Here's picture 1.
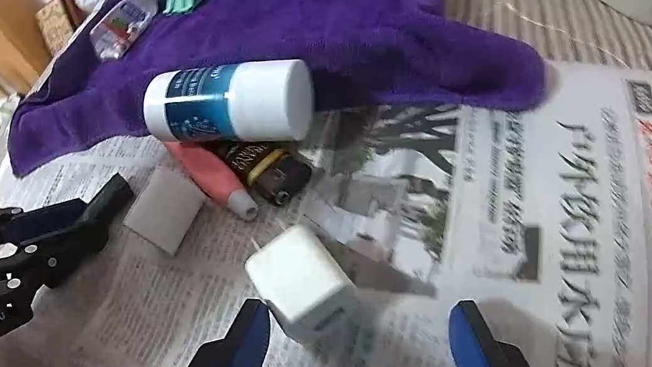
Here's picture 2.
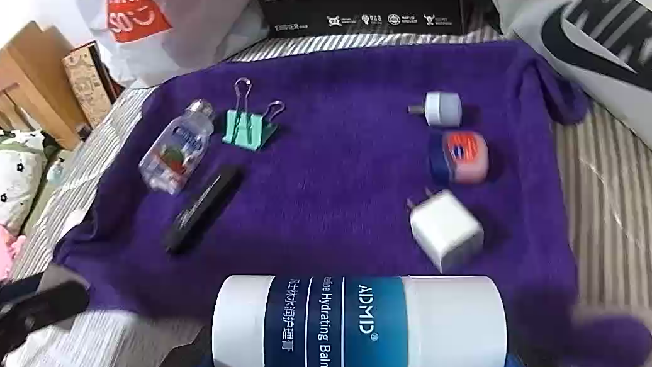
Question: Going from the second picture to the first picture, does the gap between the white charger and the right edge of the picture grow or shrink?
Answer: grow

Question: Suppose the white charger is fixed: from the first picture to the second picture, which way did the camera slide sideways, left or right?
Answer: left

